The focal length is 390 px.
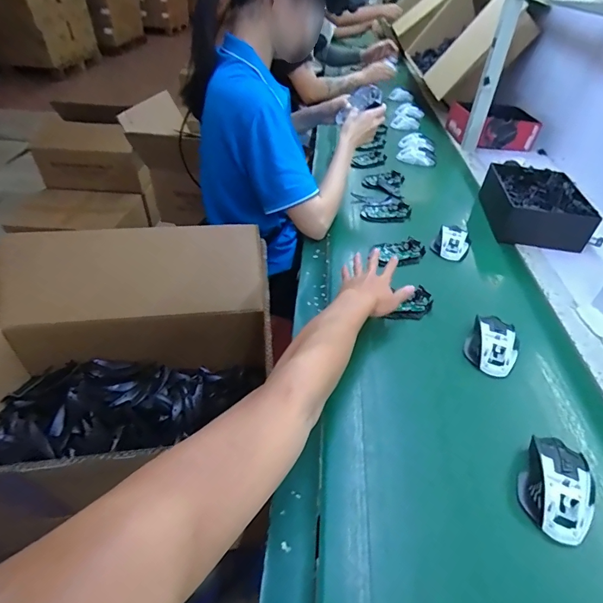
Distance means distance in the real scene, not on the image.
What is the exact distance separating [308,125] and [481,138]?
63.2cm

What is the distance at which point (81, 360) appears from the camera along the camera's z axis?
0.811m

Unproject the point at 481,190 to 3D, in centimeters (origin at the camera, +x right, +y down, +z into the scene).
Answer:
(46.0, -28.3, 98.8)

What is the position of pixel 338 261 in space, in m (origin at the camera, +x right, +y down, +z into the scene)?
(0.072, -0.077, 0.763)

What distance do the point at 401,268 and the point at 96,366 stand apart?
25.39 inches

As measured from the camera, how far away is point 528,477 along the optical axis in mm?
456

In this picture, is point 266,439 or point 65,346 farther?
point 65,346

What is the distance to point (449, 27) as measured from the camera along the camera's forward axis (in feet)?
5.571

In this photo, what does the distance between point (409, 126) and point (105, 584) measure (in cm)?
143.9

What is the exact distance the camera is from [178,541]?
232mm

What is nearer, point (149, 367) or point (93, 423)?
point (93, 423)

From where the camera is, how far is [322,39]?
1.744m

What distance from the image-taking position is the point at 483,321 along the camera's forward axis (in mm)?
611

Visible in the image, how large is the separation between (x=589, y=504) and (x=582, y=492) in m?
0.012

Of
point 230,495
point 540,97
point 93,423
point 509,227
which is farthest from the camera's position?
point 540,97

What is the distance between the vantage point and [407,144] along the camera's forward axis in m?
1.182

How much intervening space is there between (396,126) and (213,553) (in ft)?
4.480

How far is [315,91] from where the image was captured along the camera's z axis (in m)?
1.516

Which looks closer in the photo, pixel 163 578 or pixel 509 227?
pixel 163 578

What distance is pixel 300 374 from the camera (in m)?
0.364

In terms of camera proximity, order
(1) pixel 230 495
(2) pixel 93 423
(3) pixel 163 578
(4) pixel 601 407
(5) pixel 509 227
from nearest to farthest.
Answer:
(3) pixel 163 578
(1) pixel 230 495
(4) pixel 601 407
(2) pixel 93 423
(5) pixel 509 227

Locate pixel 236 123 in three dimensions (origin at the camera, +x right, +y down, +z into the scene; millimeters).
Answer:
(-123, -341, 748)

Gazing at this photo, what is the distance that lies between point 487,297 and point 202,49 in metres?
0.738
